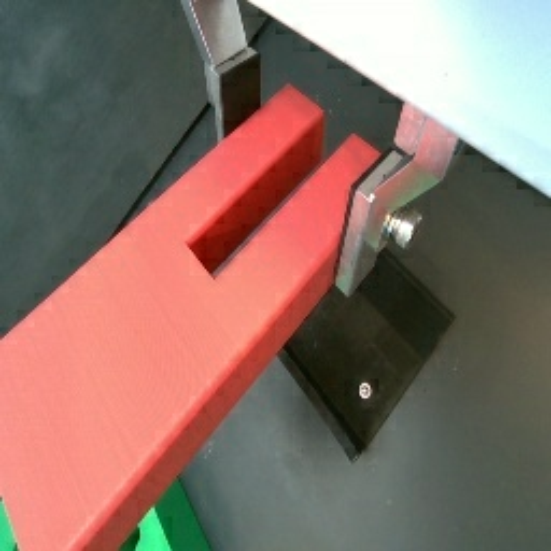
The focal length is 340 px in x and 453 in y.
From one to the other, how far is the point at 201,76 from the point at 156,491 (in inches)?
14.89

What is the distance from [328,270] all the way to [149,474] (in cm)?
8.1

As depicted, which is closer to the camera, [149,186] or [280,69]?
[280,69]

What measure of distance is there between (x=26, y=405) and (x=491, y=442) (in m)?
0.289

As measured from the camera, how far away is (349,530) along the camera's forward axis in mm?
267

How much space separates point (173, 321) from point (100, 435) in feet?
0.109

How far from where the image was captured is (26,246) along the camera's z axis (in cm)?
39.0

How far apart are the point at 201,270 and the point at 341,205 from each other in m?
0.057

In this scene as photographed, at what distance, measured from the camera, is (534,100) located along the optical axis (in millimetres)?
56

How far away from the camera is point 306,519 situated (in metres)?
0.279

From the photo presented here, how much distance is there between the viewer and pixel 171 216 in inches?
5.19

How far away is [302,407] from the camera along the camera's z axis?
0.301m

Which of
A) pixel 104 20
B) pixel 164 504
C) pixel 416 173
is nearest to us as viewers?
pixel 416 173

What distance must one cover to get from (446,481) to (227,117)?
0.251 meters

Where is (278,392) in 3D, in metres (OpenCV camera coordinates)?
(0.009, 0.080, 0.311)

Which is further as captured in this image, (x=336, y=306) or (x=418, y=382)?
(x=336, y=306)

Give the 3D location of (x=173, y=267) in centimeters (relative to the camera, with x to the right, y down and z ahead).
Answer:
(-3.5, -0.3, 12.2)

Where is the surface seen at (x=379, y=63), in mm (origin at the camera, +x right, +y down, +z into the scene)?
(25, -36, 75)

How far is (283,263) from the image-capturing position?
0.401 feet

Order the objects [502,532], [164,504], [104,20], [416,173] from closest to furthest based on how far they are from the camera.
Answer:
[416,173], [502,532], [164,504], [104,20]

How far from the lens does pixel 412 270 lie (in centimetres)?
29.6

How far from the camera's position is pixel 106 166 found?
394 millimetres

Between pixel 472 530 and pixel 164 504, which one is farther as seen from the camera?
pixel 164 504
